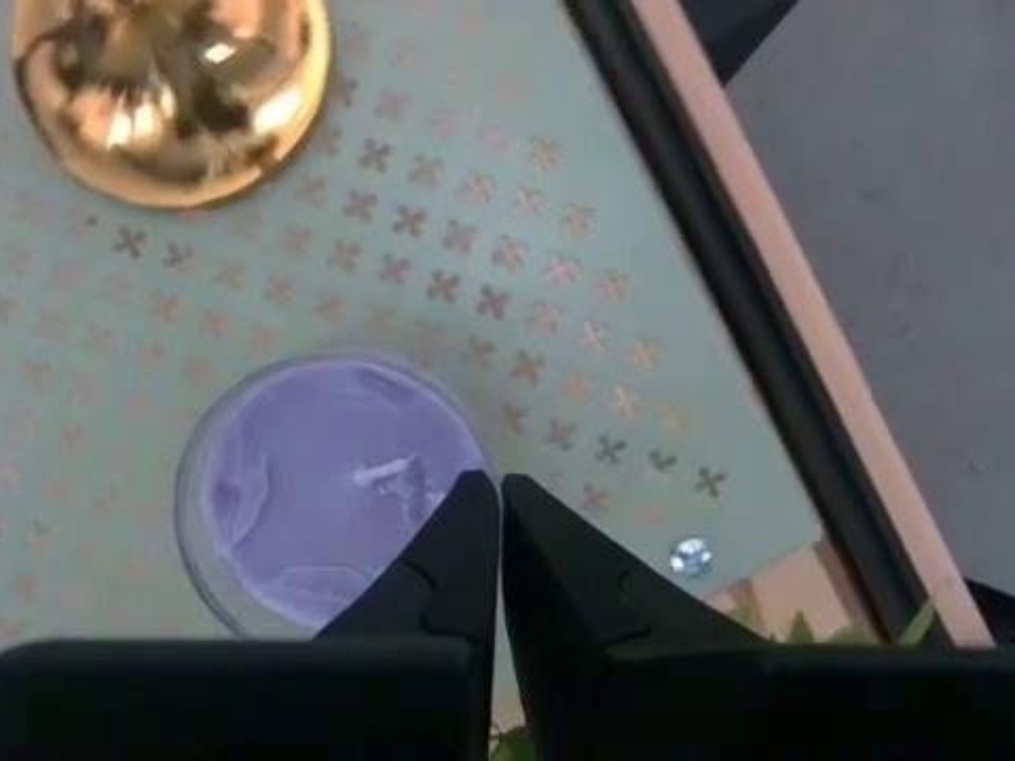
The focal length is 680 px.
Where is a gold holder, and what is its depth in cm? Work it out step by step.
Pixel: (170, 85)
Endpoints: (24, 104), (320, 104)
Apparent span = 320 - 24 = 296 px
Real span ~ 5.6 cm
Depth = focal length * real span / apparent span = 680 * 5.6 / 296 = 12.9 cm
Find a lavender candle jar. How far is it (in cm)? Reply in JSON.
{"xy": [330, 453], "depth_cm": 12.6}
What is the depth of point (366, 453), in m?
0.127
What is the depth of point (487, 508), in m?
0.087
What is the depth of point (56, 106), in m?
0.129
